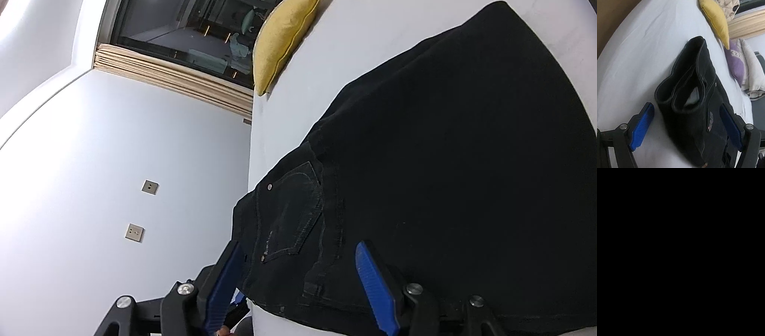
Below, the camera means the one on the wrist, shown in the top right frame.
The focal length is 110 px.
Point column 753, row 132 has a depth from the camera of 6 cm.
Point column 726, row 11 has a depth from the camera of 154 cm.
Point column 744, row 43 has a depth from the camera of 157 cm.
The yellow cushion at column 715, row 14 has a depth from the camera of 54 cm.
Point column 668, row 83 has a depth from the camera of 14 cm.
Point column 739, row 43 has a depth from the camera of 163 cm.
